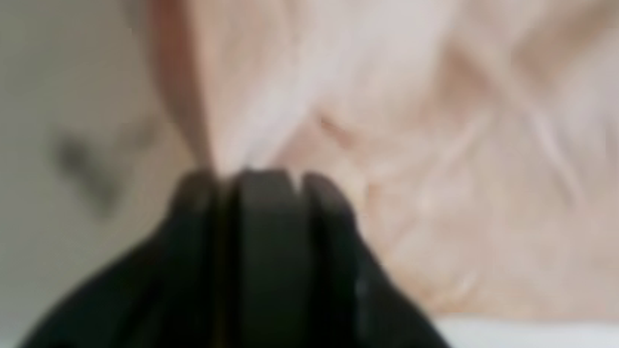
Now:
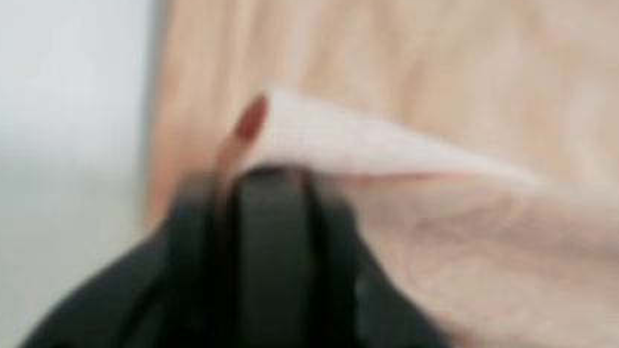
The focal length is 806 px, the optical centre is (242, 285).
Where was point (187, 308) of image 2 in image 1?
on the gripper
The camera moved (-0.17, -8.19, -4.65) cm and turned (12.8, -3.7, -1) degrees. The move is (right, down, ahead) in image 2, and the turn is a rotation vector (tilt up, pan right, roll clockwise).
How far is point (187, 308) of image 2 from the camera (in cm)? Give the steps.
Match in image 1: it moves with the camera, so can't triangulate
Estimated depth: about 9.5 cm
